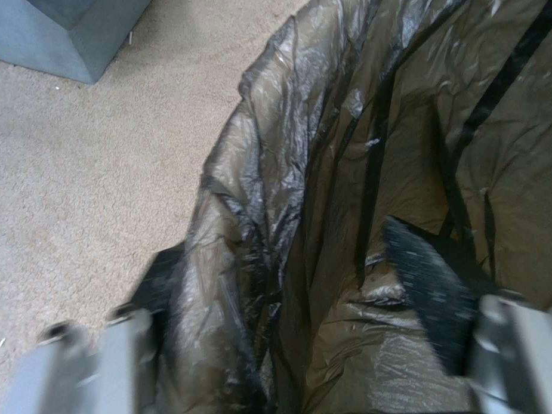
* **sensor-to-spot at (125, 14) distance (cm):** 51
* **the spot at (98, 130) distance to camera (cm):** 46
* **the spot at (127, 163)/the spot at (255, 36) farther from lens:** spot at (255, 36)
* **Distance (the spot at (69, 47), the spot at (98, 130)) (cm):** 10
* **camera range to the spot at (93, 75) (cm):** 49
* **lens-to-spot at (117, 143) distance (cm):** 44
